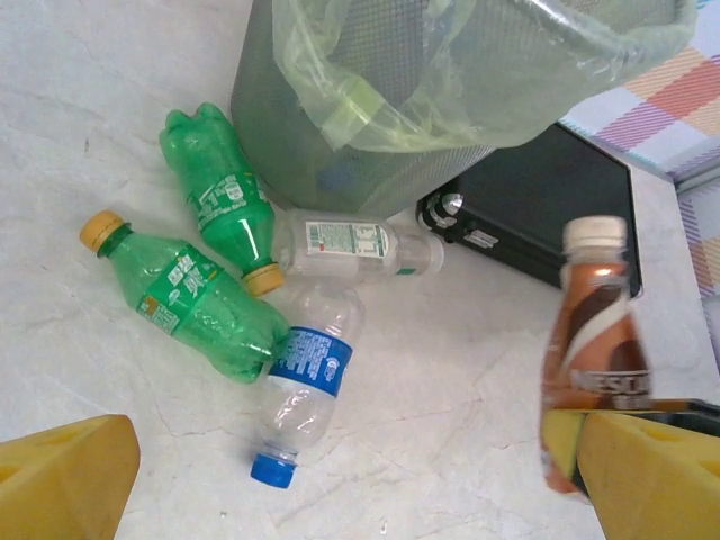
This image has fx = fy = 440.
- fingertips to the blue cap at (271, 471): Left: 5.9 cm, down: 19.2 cm and forward: 15.0 cm.
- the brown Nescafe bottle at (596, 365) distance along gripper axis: 11.8 cm.
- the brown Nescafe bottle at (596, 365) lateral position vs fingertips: Right: 12.8 cm.
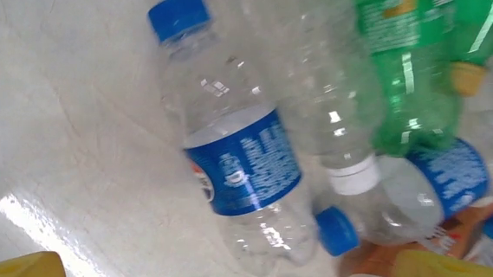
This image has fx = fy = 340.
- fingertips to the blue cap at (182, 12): Left: 2.1 cm, up: 5.6 cm and forward: 10.6 cm.
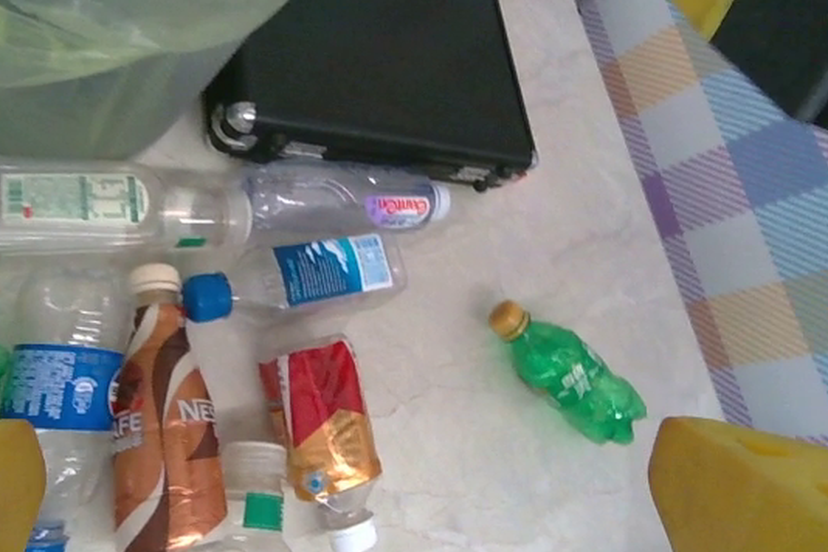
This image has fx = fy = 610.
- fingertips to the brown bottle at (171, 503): Left: 8.7 cm, down: 19.3 cm and forward: 14.8 cm.
